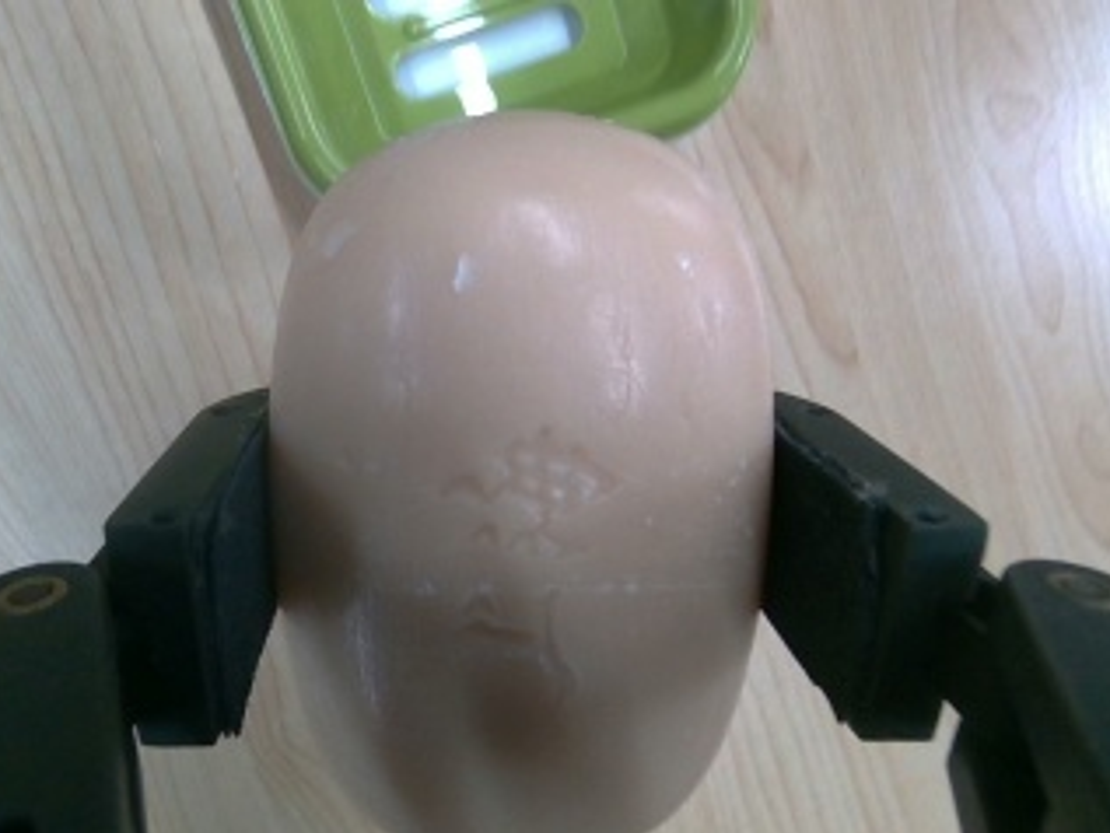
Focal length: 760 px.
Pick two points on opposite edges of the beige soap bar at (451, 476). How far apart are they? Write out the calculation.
Actual size: about 5.7 cm
Edges: (274, 476), (768, 476)
Size in the image = 768 - 274 = 494 px
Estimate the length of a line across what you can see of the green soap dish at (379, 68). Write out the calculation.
Actual size: about 8.7 cm
Edges: (267, 94), (730, 94)
Size in the image = 730 - 267 = 463 px
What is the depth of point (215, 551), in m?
0.073
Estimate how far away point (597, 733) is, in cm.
8.4
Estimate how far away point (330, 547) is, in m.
0.085
